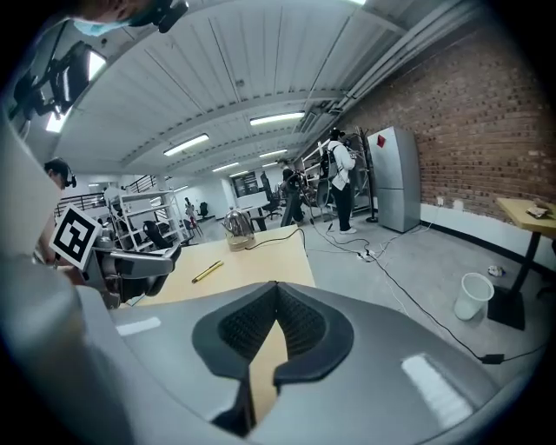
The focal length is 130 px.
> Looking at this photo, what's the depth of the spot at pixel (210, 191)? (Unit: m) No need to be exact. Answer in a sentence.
That's 4.8 meters.
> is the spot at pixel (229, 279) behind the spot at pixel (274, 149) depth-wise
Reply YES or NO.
NO
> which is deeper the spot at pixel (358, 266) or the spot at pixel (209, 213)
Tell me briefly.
Farther: the spot at pixel (209, 213)
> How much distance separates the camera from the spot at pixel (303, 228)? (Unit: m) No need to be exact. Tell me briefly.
2.9 meters or so.
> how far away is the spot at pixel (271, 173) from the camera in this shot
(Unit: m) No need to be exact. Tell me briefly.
Looks like 5.1 meters.
